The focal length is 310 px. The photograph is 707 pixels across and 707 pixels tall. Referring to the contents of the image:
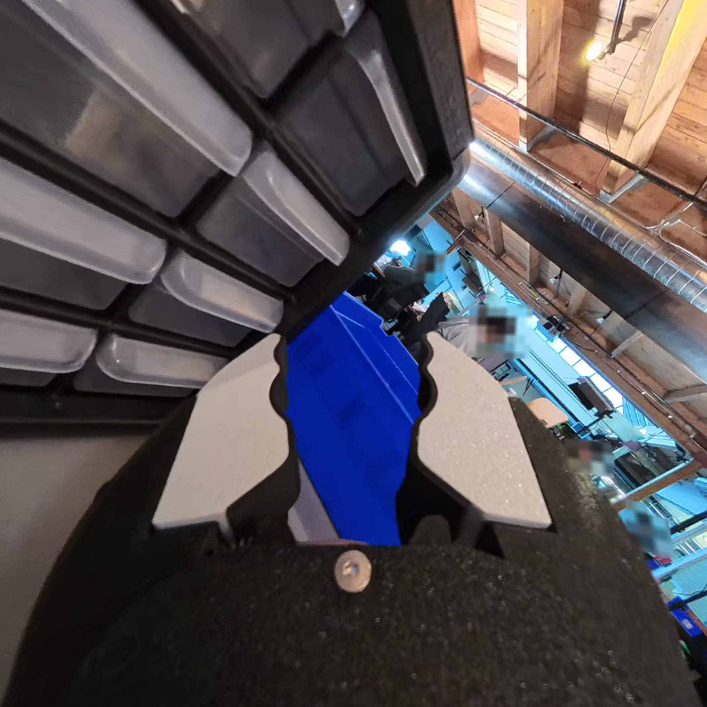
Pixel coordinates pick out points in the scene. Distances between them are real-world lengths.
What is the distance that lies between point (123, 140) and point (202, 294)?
4.9 centimetres

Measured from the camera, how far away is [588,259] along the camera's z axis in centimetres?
361.6

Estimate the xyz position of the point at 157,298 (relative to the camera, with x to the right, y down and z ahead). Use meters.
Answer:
(-0.077, -0.022, 0.122)

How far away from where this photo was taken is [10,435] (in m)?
0.127

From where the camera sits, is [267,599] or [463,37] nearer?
[267,599]

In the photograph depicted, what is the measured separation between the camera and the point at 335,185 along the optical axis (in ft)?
0.413

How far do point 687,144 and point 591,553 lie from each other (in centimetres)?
437.3

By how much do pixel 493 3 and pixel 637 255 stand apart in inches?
121.89

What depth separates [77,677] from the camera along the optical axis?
0.039m

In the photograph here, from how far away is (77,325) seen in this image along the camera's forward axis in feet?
0.374

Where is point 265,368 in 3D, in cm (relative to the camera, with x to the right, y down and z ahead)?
(-2.9, 0.5, 10.2)

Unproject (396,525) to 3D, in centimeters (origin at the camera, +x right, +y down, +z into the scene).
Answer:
(2.9, 11.6, 20.6)

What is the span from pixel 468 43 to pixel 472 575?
5583 millimetres

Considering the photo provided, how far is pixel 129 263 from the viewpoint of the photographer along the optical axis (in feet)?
0.320

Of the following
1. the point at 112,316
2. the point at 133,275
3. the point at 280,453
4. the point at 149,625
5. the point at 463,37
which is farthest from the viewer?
the point at 463,37

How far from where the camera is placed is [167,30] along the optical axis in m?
0.072

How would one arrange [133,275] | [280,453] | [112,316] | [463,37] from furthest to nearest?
[463,37] > [112,316] > [133,275] > [280,453]

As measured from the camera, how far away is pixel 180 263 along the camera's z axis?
0.112m

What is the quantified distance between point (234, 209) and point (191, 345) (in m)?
0.070

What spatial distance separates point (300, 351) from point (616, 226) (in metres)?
4.038

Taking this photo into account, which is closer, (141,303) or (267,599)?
(267,599)

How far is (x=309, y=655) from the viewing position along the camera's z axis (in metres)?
0.040

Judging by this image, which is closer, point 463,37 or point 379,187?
point 379,187
